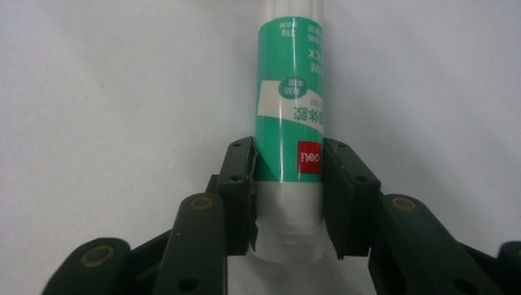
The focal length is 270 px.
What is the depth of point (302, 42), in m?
0.078
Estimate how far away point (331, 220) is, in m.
0.080
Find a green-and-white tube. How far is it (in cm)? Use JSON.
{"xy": [290, 103], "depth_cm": 7.7}
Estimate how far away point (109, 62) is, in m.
0.112
